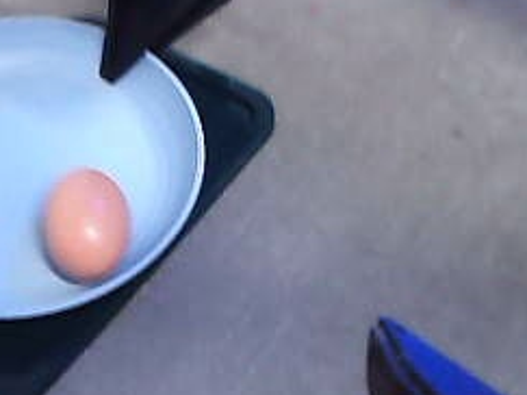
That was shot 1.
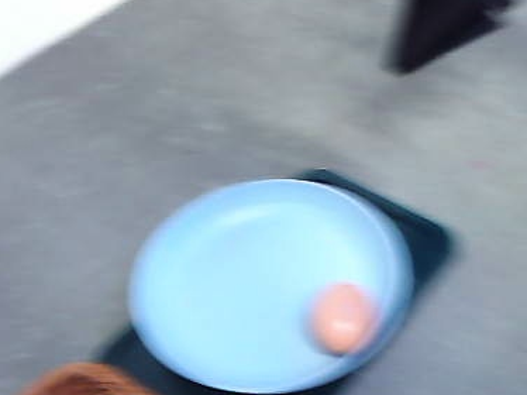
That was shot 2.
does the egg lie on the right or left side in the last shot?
right

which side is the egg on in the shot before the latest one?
left

